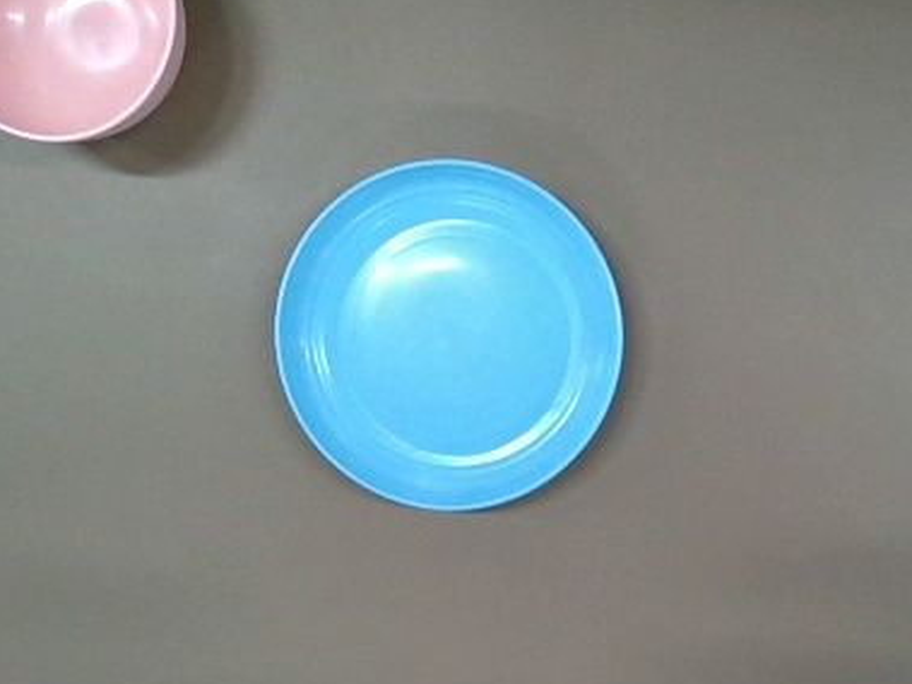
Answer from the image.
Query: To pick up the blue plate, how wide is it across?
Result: about 7.9 inches
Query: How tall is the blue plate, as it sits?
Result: about 0.7 inches
